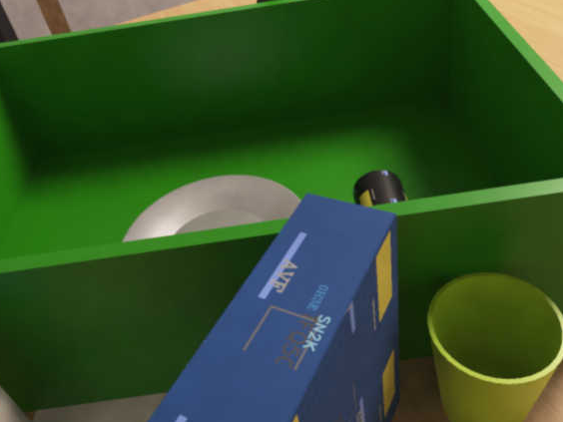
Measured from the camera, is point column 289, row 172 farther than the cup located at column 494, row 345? yes
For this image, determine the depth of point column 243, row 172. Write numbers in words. twenty-seven inches
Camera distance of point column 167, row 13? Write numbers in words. forty-five inches
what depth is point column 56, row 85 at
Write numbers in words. twenty-eight inches
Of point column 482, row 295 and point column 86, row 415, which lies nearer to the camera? point column 482, row 295
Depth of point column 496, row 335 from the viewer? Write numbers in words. seventeen inches
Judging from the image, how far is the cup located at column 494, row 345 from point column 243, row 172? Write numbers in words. fifteen inches
